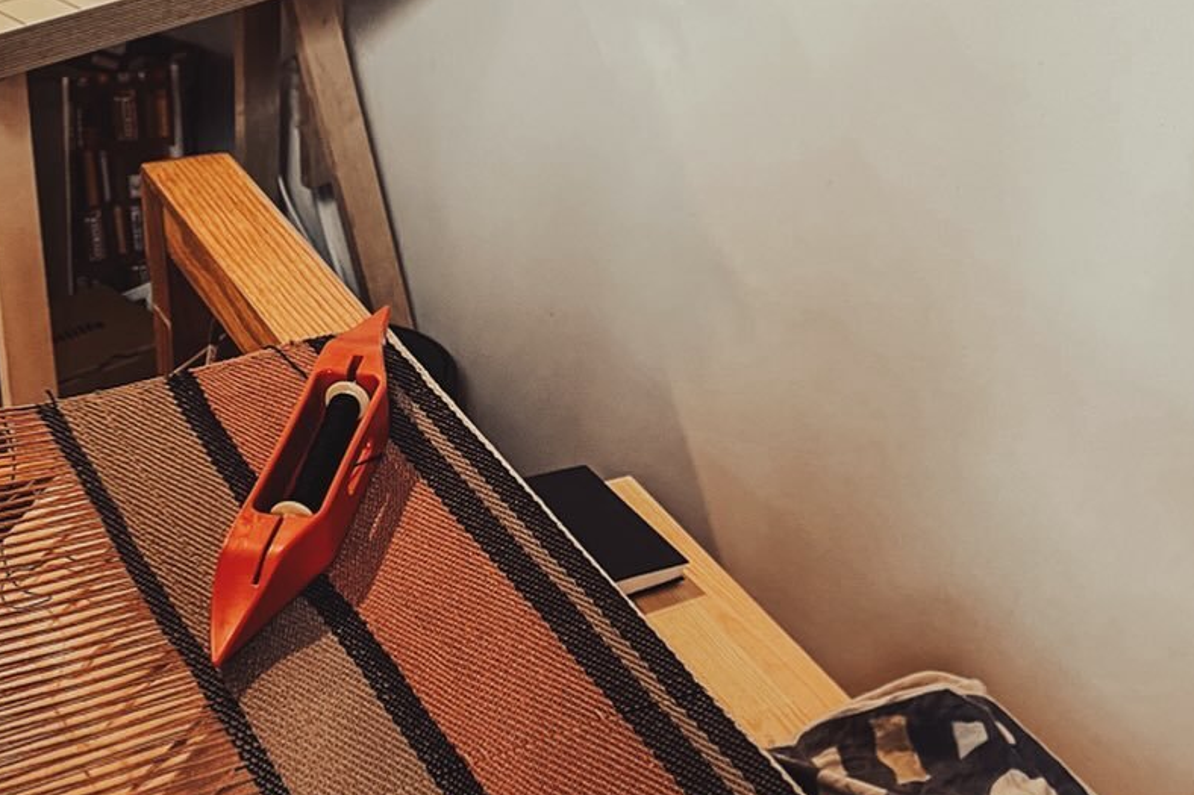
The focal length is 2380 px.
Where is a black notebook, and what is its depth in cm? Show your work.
Position in the image: (609, 527)
Endpoints: (538, 471), (668, 582)
Apparent size = √((668 - 538)² + (582 - 471)²) = 171 px
True size ≈ 15.8 cm
Distance = focal length × true size / apparent size = 2380 × 15.8 / 171 = 219.9 cm
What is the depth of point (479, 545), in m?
1.436
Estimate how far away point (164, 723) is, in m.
1.343
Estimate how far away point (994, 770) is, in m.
1.916
